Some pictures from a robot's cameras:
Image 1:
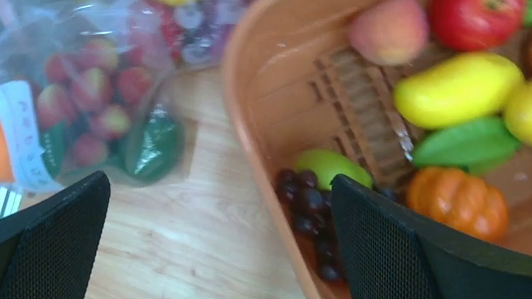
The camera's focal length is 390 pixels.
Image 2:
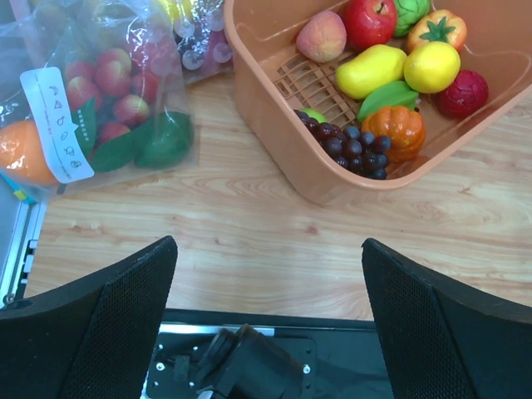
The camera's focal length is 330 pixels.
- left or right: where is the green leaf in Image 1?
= right
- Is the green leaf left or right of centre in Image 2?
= left
